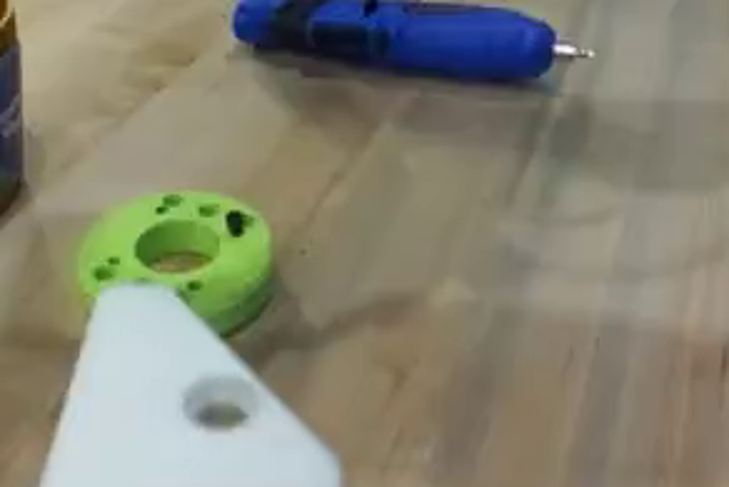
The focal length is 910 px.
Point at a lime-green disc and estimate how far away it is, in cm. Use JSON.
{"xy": [185, 241], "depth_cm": 42.7}
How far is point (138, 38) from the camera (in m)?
0.619
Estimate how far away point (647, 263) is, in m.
0.440
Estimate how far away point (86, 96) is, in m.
0.555
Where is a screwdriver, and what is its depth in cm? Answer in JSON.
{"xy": [403, 33], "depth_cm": 56.2}
